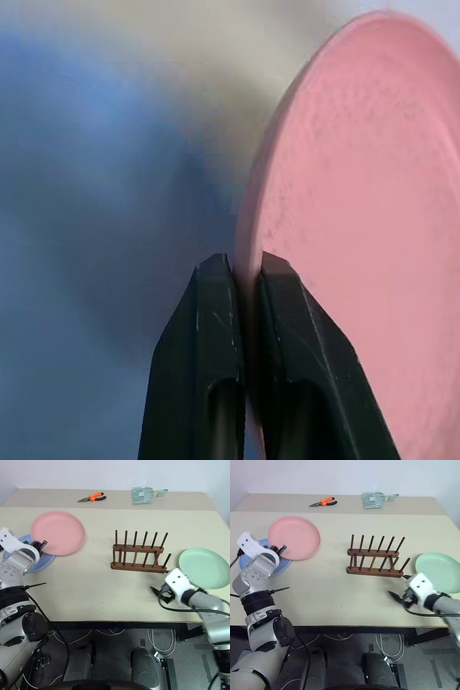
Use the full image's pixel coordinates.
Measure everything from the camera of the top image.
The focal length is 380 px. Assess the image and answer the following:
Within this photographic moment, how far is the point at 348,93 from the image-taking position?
0.472 ft

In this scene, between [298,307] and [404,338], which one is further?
[404,338]

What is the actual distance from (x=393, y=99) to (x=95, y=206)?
0.132 m

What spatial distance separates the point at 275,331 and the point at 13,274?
3.76 inches

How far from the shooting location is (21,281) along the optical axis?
12.1 centimetres

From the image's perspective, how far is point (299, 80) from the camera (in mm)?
113

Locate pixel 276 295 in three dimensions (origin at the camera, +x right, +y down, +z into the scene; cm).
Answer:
(0.9, 1.3, 7.4)

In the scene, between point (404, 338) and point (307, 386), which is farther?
point (404, 338)

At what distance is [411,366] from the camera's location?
0.538 ft

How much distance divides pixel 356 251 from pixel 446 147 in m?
0.095

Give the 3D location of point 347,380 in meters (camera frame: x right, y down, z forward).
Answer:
(0.019, 0.025, 0.063)

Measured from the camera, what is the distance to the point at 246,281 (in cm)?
8.0

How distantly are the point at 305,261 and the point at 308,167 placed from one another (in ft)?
0.105

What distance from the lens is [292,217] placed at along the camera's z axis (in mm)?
123

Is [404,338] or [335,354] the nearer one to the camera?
[335,354]

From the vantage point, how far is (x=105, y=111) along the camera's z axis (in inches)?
5.96

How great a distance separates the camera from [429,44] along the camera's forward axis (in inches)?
6.61

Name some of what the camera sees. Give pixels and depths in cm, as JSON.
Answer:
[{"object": "blue plate", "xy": [11, 240], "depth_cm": 12.5}]
